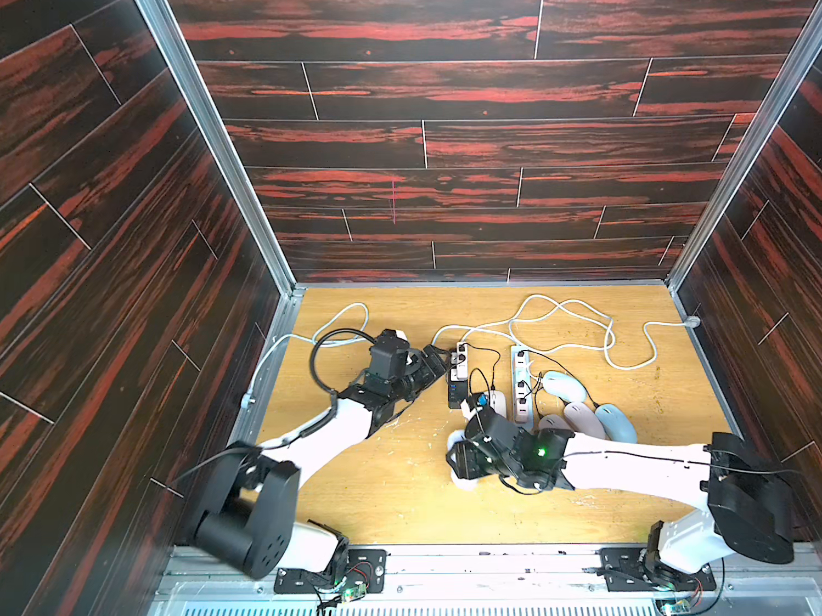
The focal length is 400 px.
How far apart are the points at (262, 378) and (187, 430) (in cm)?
25.9
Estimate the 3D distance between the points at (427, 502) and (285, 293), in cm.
78.8
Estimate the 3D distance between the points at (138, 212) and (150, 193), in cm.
5.2
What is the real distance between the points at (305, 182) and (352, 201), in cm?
11.6
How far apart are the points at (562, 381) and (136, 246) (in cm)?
89.5
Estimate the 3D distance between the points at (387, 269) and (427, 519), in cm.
70.2
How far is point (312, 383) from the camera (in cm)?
75.6
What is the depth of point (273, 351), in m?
1.096
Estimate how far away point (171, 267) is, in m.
0.771
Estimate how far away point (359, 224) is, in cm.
107.5
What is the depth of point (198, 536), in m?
0.440
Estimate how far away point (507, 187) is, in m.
0.989
